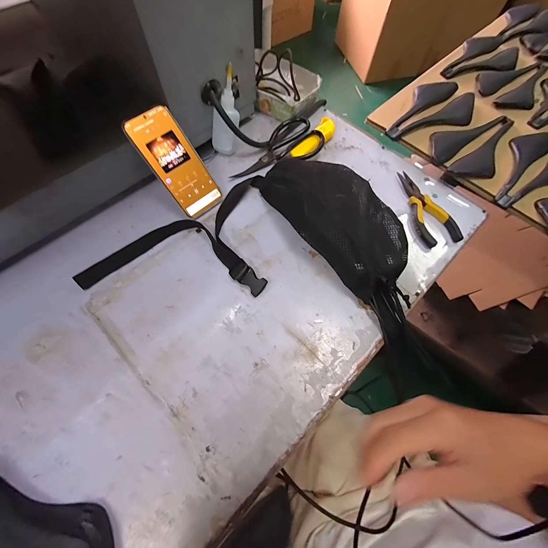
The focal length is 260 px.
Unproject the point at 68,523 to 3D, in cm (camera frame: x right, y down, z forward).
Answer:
(-20.6, 25.0, 26.4)

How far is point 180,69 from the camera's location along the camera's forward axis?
0.379m

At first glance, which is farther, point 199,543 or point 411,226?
point 411,226

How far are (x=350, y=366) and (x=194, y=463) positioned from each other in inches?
8.72

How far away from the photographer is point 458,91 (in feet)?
1.983

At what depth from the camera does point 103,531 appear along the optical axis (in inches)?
10.73

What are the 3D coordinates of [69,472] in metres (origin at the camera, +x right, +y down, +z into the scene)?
(-0.234, 0.227, 0.302)

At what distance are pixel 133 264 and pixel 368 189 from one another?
1.288 ft

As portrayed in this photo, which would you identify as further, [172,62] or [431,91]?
[431,91]

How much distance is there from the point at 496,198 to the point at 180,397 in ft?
1.966

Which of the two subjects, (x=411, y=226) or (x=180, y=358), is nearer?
(x=180, y=358)

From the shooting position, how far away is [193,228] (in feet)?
1.443

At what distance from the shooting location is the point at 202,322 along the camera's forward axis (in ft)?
1.236

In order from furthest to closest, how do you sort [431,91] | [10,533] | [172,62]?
[431,91], [172,62], [10,533]

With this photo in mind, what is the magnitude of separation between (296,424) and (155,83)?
1.663 feet

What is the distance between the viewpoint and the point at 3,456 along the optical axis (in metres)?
0.304

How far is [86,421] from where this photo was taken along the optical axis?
32.0 cm

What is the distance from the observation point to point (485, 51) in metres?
0.719

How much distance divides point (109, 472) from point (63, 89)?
1.773 ft

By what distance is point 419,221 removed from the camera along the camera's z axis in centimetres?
44.0

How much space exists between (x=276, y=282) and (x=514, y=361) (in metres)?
1.149

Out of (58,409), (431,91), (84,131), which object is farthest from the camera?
(431,91)

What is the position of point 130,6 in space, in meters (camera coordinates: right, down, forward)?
(-0.166, -0.308, 0.304)
